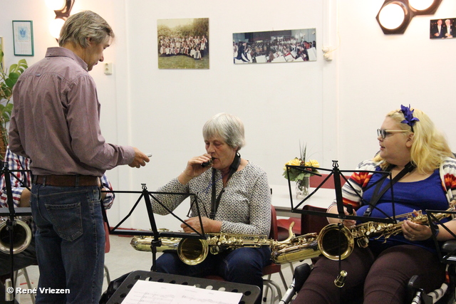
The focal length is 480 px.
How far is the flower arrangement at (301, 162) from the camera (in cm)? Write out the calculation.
Edge pixels: (306, 145), (284, 177)
Actual size ≈ 27.0 cm
Size in pixels = sqrt((306 - 284)^2 + (177 - 145)^2) = 39 px
Distance = focal length * actual size / size in pixels = 480 * 27.0 / 39 = 332.3 cm
